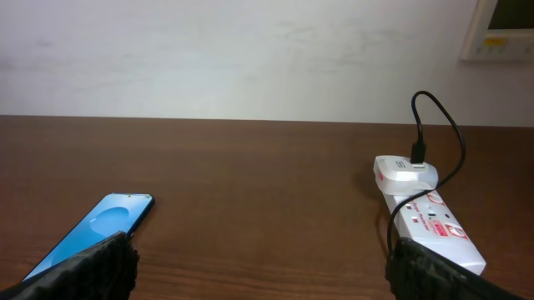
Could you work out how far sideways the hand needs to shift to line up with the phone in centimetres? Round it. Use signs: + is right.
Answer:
-19
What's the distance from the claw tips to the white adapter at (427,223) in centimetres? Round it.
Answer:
28
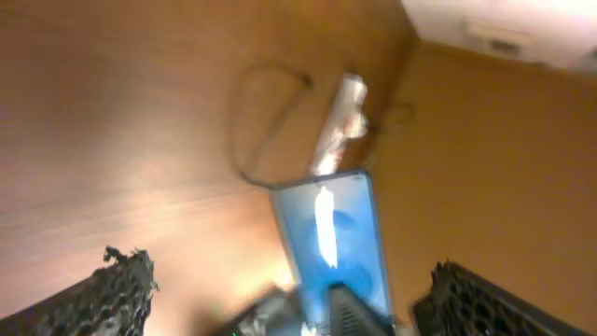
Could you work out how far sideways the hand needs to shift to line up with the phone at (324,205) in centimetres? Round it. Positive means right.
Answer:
2
